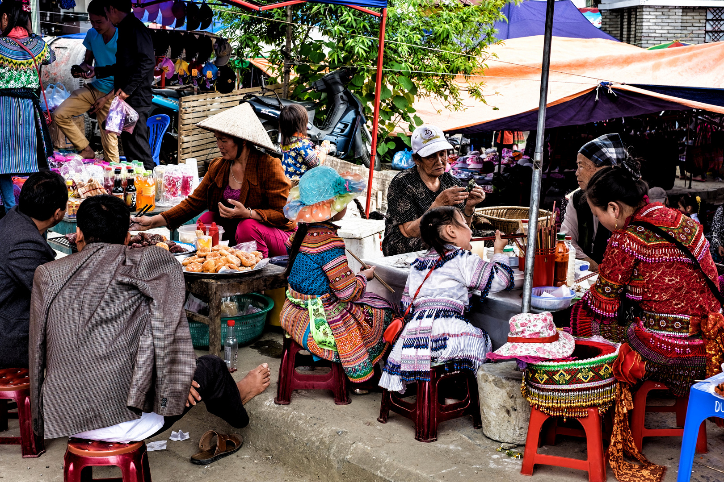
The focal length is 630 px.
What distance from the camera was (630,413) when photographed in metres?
2.88

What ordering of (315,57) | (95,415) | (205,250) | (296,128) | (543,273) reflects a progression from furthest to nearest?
(315,57)
(296,128)
(205,250)
(543,273)
(95,415)

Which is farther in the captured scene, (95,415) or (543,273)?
(543,273)

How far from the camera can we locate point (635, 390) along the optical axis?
9.37ft

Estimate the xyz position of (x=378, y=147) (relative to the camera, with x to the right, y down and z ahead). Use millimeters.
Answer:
(233, -1334, 9039)

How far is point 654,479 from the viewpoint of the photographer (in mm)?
2553

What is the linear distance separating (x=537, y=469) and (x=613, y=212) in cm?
118

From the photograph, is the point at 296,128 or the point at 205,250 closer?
the point at 205,250

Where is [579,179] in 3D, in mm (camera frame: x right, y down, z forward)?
(1435, -408, 4168)

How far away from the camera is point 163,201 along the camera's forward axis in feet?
17.8

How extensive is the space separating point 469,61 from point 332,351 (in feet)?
24.5

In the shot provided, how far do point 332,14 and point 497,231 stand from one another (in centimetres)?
644

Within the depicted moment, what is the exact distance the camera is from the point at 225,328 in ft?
13.1

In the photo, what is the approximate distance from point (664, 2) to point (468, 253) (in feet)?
60.4

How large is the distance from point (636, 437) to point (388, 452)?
43.8 inches

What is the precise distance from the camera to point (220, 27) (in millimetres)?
10484

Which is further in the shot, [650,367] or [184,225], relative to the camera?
[184,225]

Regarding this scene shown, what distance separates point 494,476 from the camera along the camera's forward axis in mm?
2641

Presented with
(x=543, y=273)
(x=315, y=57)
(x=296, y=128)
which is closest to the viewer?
(x=543, y=273)

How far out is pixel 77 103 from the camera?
6742mm

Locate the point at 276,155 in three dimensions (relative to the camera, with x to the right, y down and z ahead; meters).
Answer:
(-0.71, -0.71, 5.24)

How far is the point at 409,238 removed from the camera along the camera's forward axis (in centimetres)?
409

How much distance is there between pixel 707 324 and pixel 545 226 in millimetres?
850
